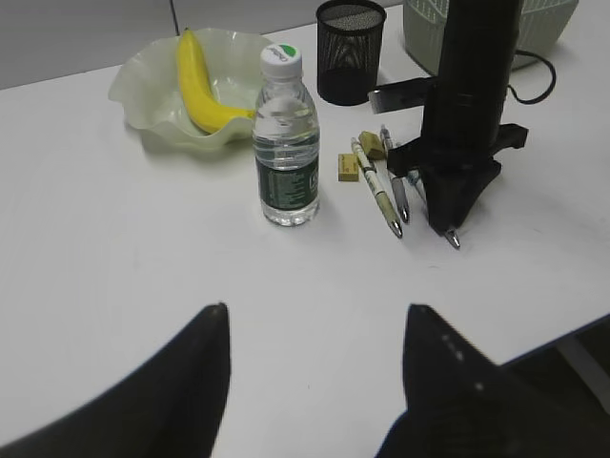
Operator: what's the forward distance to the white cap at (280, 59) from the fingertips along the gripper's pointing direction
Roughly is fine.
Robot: 0.26 m
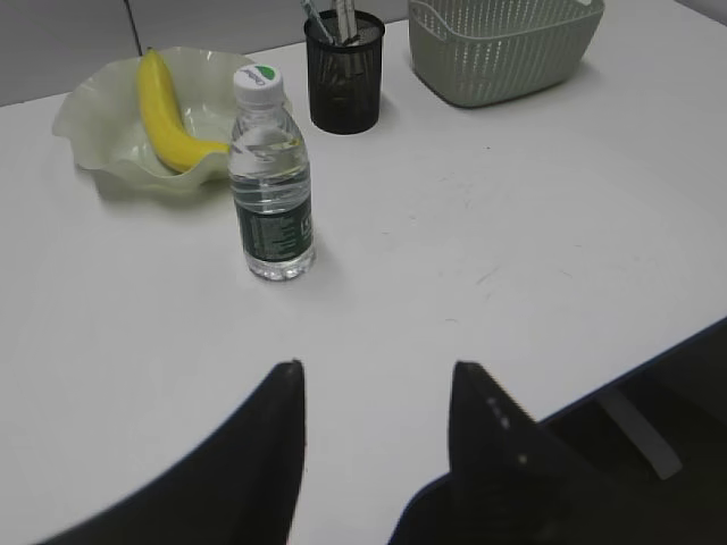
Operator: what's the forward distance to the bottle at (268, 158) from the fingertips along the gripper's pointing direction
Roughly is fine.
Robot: 0.26 m
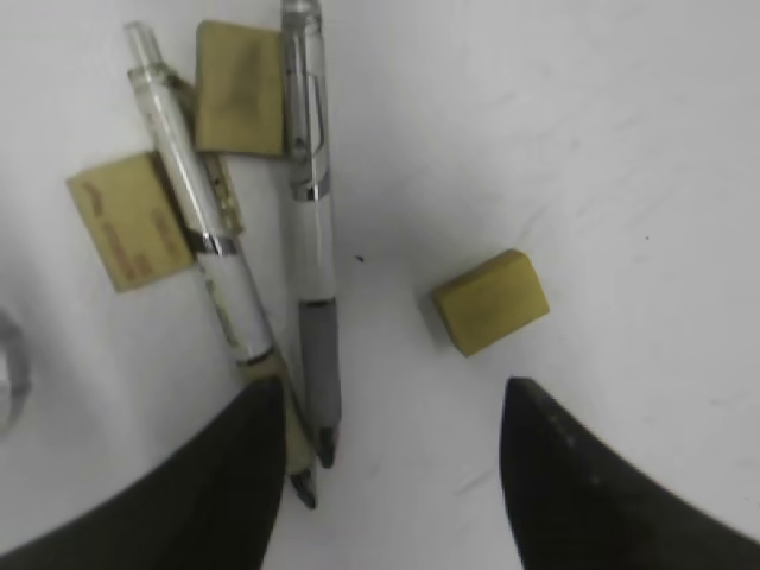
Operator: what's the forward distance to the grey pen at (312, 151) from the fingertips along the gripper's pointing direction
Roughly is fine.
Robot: 0.07 m
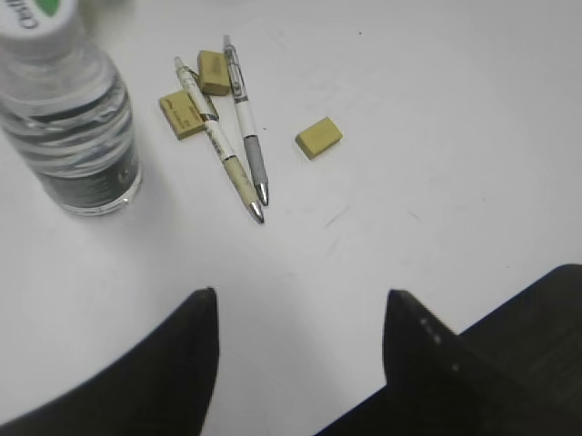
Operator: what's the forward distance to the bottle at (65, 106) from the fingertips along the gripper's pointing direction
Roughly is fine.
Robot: 0.08 m
